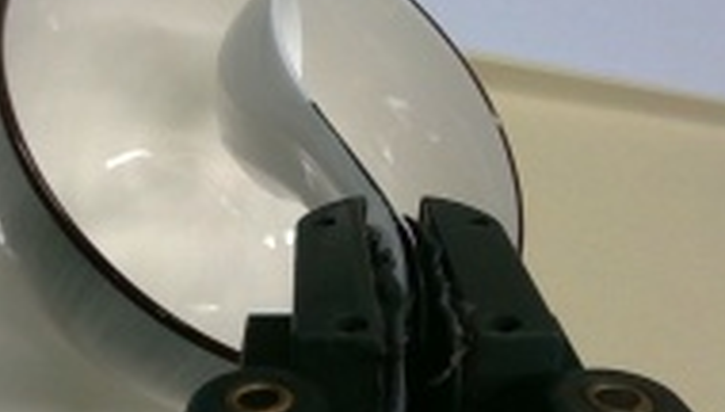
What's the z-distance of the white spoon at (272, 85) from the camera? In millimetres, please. ~149 millimetres.
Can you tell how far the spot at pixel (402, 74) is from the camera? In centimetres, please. ~20.0 centimetres.
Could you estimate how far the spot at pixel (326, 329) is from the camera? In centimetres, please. ~8.0 centimetres.
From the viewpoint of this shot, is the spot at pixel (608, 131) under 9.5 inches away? No.
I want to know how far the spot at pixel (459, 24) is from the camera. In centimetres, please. ~34.9 centimetres.
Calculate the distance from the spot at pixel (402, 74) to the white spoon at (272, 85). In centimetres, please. ~5.8 centimetres.
